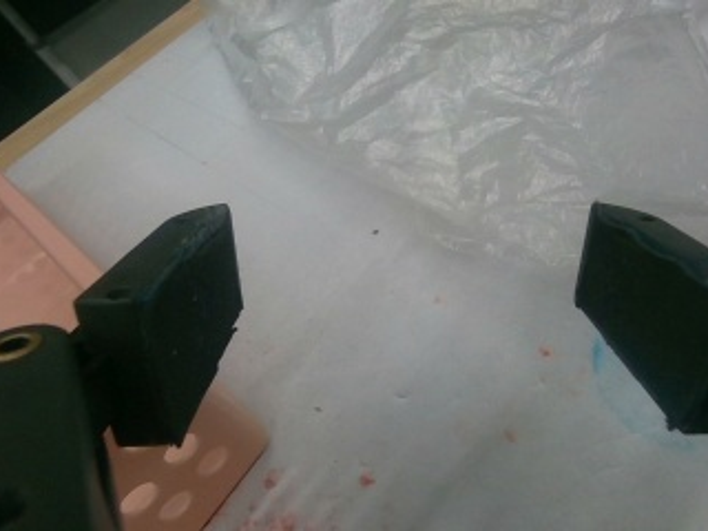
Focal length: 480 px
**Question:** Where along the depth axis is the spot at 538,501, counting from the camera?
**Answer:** Maybe 12.8 centimetres.

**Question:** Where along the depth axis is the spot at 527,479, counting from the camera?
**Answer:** Maybe 13.2 centimetres.

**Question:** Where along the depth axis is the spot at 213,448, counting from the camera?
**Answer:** Maybe 14.0 centimetres.

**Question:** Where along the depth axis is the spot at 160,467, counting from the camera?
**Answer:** Maybe 12.7 centimetres.

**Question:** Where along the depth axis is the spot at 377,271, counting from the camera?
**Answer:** Maybe 19.0 centimetres.

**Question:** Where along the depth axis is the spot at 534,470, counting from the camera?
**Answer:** Maybe 13.2 centimetres.

